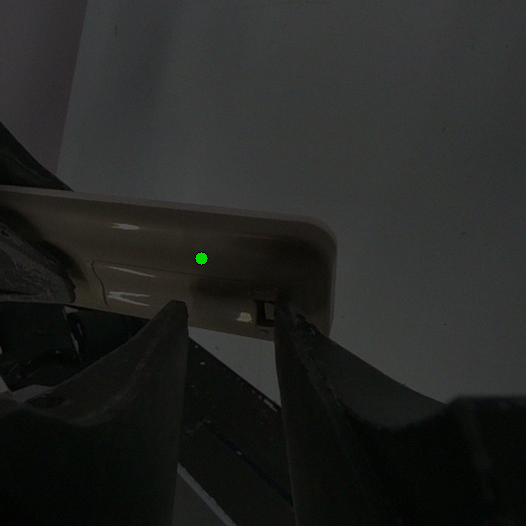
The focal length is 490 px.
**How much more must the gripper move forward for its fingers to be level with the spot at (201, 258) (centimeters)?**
about 1.4 cm

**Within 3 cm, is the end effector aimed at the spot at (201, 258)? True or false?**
true

